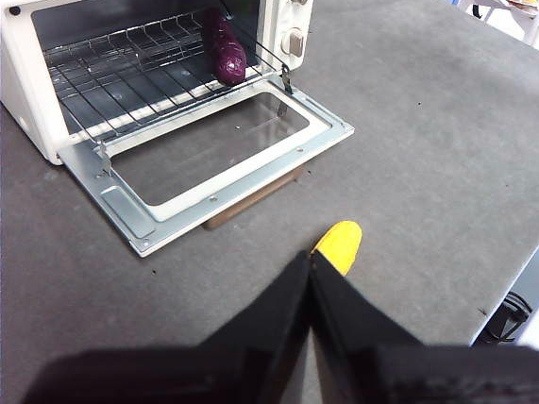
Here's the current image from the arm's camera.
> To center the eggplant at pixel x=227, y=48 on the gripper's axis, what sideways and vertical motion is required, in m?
It's 0.091 meters left and 0.039 meters up in the gripper's frame.
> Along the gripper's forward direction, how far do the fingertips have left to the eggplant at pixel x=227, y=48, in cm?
That'd be 38.5 centimeters.
